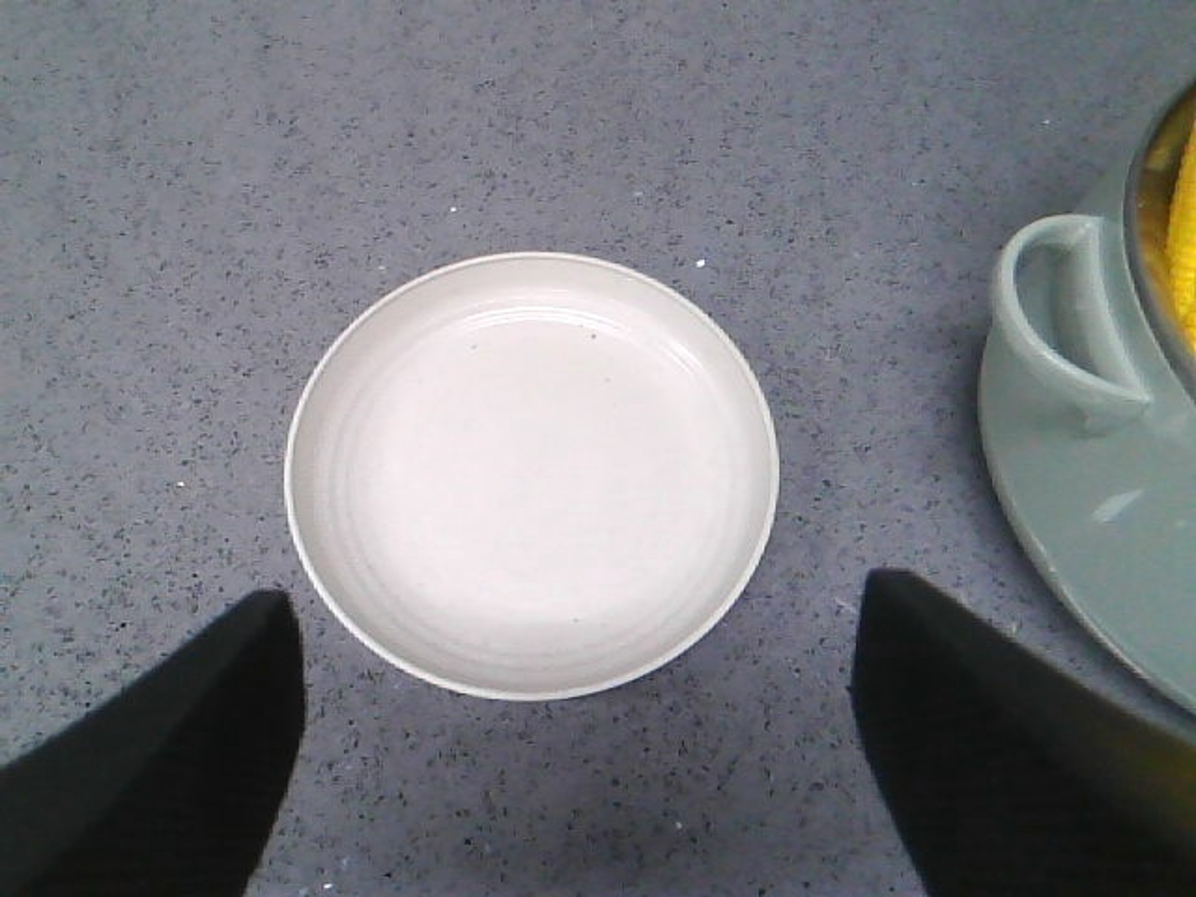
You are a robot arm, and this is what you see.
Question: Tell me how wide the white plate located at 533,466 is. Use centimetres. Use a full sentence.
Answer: The white plate located at 533,466 is roughly 19.1 cm across.

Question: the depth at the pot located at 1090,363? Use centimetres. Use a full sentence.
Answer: The camera is separated from the pot located at 1090,363 by 29.7 cm.

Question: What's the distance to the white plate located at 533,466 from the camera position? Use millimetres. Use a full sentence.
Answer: From the viewpoint of this photo, the white plate located at 533,466 is 387 mm away.

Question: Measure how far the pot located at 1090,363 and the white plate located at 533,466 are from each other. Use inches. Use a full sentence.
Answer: A string stretched from the pot located at 1090,363 to the white plate located at 533,466 would measure 8.1 in.

